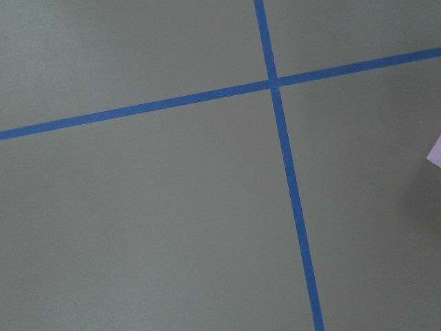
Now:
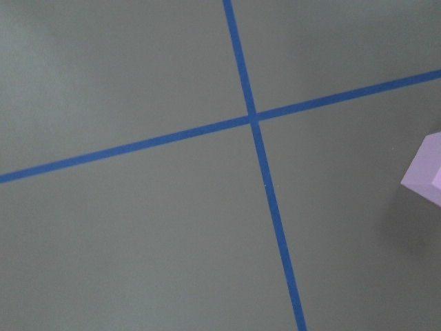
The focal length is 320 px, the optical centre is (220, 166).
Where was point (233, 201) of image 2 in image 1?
[248, 170]
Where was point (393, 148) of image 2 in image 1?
[419, 121]
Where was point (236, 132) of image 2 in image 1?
[254, 97]
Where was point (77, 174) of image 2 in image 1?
[83, 135]
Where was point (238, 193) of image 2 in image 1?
[253, 162]
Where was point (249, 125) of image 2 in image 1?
[269, 90]
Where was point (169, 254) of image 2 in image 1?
[178, 223]
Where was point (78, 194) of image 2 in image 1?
[83, 156]
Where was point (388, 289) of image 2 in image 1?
[407, 269]
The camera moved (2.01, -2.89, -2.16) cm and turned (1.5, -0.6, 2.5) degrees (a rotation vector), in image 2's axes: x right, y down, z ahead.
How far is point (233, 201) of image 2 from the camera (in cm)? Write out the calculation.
Same point in image 1: (248, 170)
Lens distortion: small
Without the rotation = (248, 170) rotated by (-1.5, 0.6, -2.5) degrees = (252, 177)
Disparity in y = 177 - 201 = -24 px
Pixels from centre = 177 - 166 = 11 px
Depth = (focal length × move down - pixels from centre × move ahead) / disparity = (320 × (-2.89) - 11 × (-2.16)) / (-24) = (-924.8 - (-23.76)) / (-24) = -901.04 / (-24) = 37.5 cm
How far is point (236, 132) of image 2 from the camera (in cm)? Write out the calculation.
Same point in image 1: (254, 97)
Lens distortion: small
Without the rotation = (254, 97) rotated by (-1.5, 0.6, -2.5) degrees = (254, 104)
Disparity in y = 104 - 132 = -28 px
Pixels from centre = 104 - 166 = -62 px
Depth = (focal length × move down - pixels from centre × move ahead) / disparity = (320 × (-2.89) - (-62) × (-2.16)) / (-28) = (-924.8 - 133.92) / (-28) = -1058.72 / (-28) = 37.8 cm
